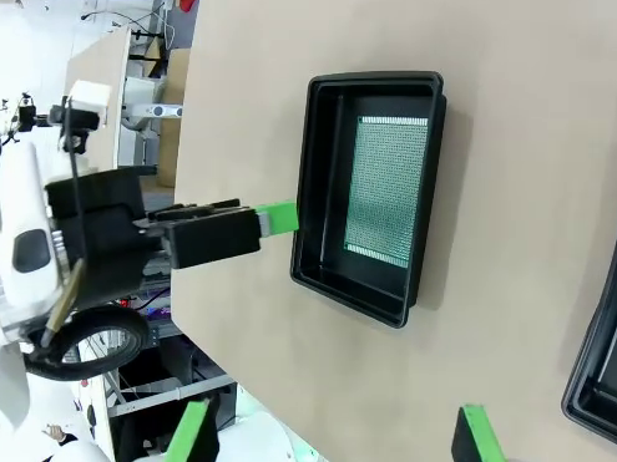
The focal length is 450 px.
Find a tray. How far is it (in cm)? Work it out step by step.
Pixel: (372, 122)
Edge pixels: (355, 309), (379, 72)
Apparent size = sqrt((379 - 355)^2 + (309 - 72)^2) = 238 px
Actual size ≈ 19.0 cm
Distance = focal length * actual size / apparent size = 450 * 19.0 / 238 = 35.9 cm
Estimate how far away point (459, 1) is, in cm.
28.1
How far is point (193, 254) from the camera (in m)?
0.26
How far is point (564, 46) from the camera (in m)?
0.23
